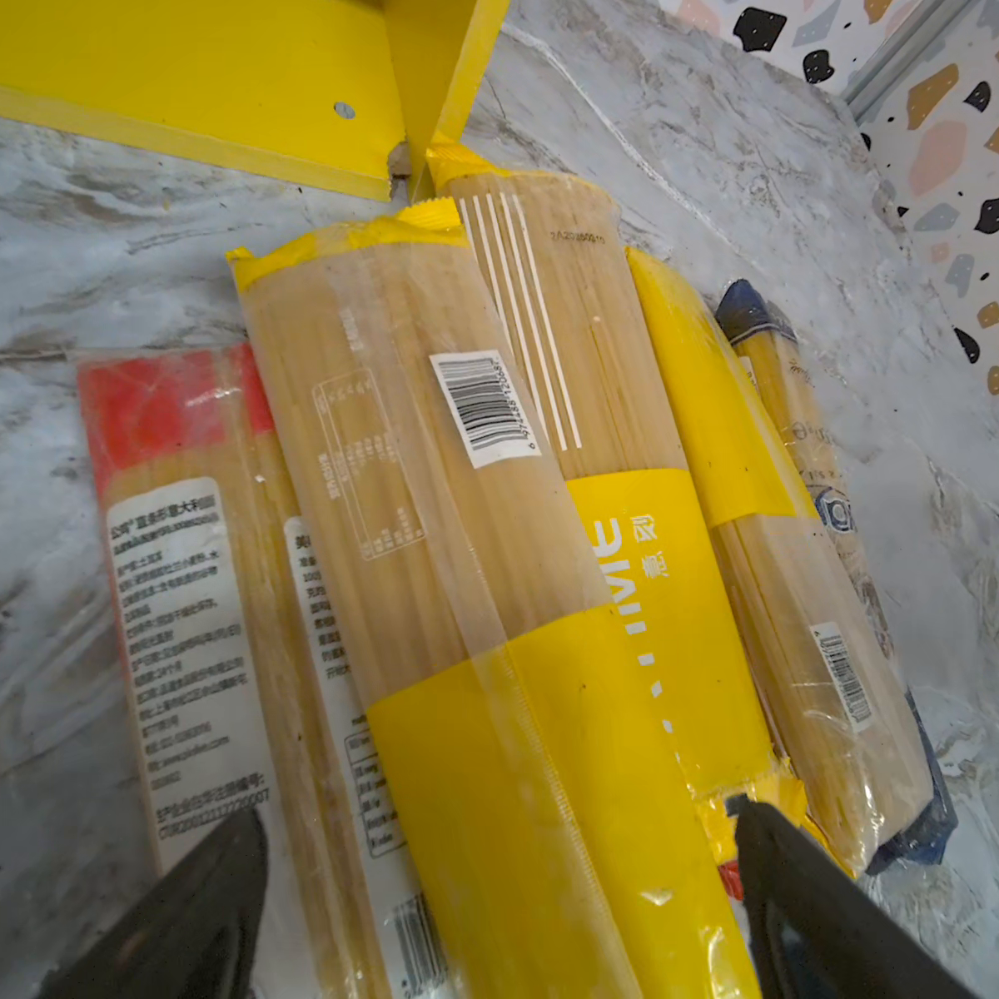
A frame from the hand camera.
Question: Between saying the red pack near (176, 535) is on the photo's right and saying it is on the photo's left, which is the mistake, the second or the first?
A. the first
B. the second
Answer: A

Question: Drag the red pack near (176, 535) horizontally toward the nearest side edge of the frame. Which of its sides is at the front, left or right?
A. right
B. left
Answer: B

